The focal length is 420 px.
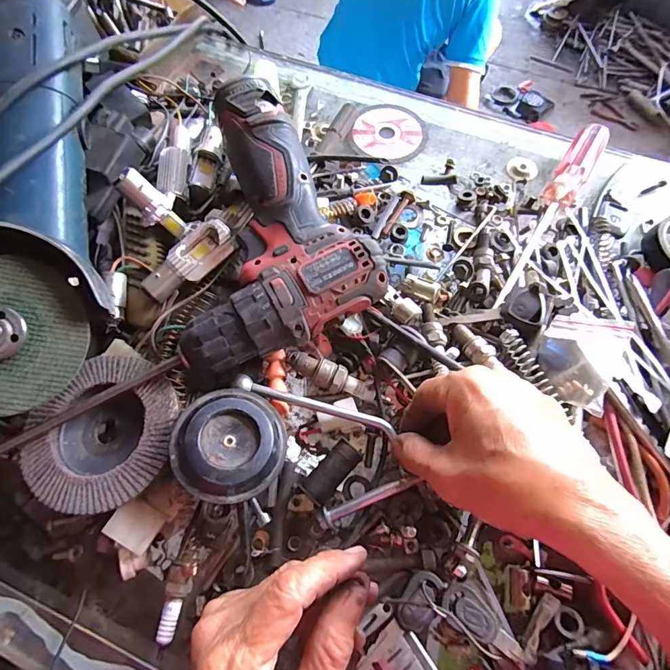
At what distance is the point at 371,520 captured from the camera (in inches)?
10.79

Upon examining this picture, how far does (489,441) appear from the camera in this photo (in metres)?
0.200

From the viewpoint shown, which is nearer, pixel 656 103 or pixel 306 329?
pixel 306 329

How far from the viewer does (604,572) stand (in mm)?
174

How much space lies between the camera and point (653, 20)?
2.010 m

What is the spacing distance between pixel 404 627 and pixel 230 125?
1.146 feet

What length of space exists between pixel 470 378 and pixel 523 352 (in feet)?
0.308

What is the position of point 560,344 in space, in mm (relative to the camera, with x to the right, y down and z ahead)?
(153, 6, 287)

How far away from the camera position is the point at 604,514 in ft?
0.575

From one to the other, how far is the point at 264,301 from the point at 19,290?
13.7 centimetres

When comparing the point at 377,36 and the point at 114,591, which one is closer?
the point at 114,591

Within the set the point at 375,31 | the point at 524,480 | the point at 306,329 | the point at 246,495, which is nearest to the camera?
the point at 524,480

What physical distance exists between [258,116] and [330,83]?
17.8 centimetres

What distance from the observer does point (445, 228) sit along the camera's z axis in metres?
0.365

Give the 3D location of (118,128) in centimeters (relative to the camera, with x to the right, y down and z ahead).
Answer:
(-17.1, -16.4, 32.1)

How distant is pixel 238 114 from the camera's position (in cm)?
29.8

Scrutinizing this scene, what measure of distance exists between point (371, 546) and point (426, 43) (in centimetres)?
134.7

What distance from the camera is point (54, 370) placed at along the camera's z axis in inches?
9.07

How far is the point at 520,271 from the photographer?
333 millimetres

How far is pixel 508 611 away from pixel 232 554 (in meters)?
0.174

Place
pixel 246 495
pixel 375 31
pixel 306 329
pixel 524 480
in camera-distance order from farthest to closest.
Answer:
pixel 375 31, pixel 306 329, pixel 246 495, pixel 524 480

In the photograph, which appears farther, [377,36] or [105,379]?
[377,36]

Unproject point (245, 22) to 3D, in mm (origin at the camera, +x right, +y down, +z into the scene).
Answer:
(-443, -1538, 2004)
